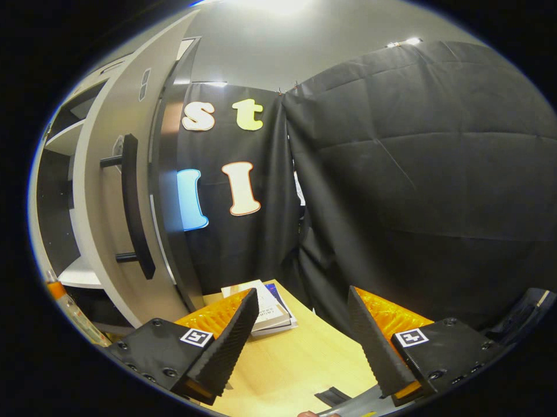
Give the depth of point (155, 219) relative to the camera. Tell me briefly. Estimated at 0.291 metres.
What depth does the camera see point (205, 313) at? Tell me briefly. 0.097 metres from the camera.
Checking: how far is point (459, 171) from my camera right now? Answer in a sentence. Its depth is about 0.326 metres.
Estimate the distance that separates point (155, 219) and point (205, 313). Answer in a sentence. I'd say 0.273 metres.
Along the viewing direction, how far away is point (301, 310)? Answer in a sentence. The camera is 0.612 metres from point (301, 310).
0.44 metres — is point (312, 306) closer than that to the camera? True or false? false
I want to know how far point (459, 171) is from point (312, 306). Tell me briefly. About 1.125 metres apart.
